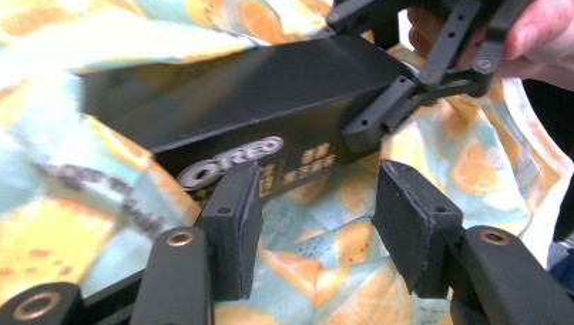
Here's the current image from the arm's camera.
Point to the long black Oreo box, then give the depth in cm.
column 258, row 107, 12 cm
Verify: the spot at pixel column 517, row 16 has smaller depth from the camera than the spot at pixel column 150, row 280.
no
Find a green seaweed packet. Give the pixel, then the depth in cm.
no green seaweed packet visible
